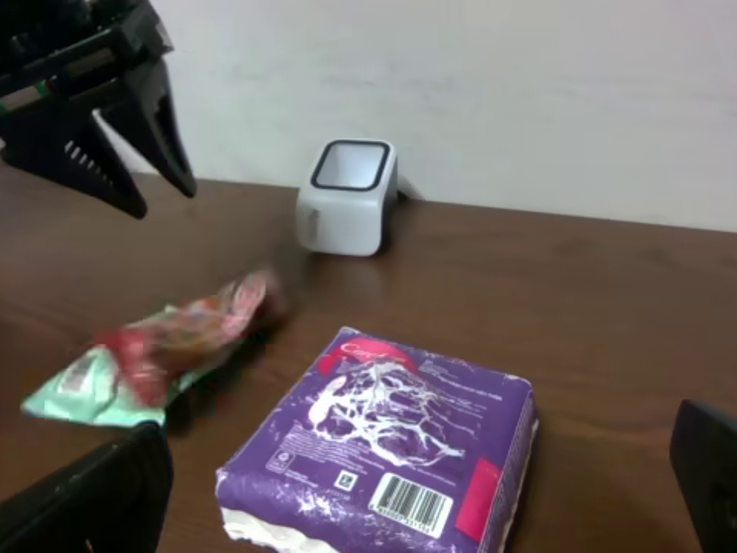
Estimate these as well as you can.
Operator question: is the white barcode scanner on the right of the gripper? no
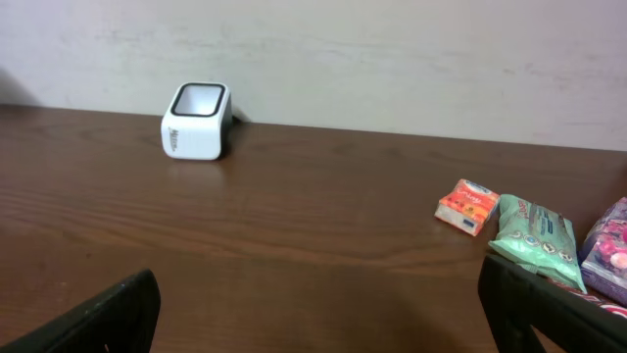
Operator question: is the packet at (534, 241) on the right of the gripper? yes
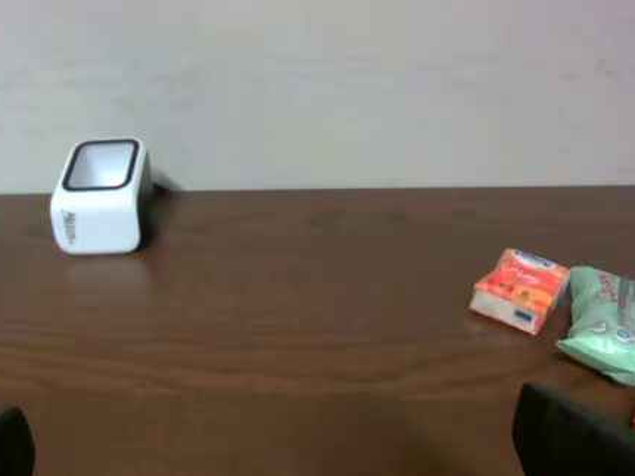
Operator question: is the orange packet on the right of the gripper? yes
